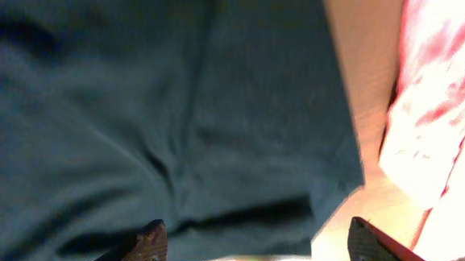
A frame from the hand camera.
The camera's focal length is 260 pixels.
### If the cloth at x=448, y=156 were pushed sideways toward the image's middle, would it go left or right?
left

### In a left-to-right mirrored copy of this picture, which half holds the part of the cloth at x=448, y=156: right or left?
left

